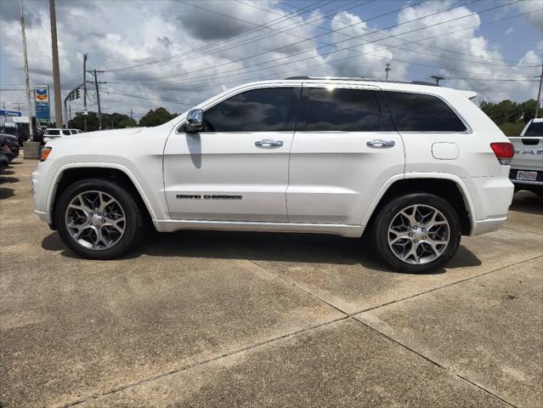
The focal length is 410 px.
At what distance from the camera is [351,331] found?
2.90 meters

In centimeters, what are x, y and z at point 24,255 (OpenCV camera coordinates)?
(-268, 56, 441)

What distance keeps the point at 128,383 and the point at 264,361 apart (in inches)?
31.3

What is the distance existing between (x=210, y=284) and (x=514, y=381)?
7.83 feet

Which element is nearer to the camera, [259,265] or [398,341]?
[398,341]

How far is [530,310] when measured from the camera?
3365 millimetres

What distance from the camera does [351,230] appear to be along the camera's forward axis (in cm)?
405

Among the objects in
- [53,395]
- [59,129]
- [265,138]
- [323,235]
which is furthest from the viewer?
[59,129]

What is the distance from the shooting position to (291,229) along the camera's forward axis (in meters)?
4.11

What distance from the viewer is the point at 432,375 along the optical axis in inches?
96.0

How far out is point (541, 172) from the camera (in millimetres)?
7461

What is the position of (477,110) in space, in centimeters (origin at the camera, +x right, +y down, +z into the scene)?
(205, -93, 405)

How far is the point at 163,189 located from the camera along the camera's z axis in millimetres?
4094

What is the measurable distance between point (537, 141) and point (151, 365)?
773 cm

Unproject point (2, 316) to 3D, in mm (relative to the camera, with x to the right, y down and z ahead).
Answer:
(-1977, 829, 2994)

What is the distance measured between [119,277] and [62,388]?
1.66 meters

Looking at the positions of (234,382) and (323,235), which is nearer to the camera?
(234,382)

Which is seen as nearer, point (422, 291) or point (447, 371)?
point (447, 371)

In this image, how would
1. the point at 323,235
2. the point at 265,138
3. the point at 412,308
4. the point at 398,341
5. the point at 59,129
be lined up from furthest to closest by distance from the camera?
the point at 59,129 → the point at 323,235 → the point at 265,138 → the point at 412,308 → the point at 398,341

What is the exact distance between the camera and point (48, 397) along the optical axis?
214cm

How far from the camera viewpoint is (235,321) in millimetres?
3002

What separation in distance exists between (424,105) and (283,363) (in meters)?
2.87

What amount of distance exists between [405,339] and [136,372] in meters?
1.78
